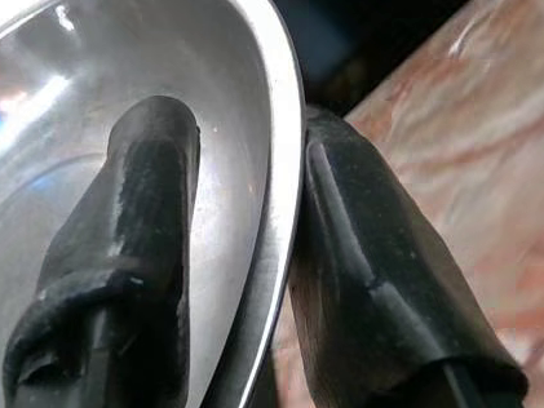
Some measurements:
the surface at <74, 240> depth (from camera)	2.6 inches
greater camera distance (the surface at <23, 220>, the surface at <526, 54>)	The surface at <526, 54>
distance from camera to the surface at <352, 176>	2.8 inches
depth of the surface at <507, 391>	2.8 inches
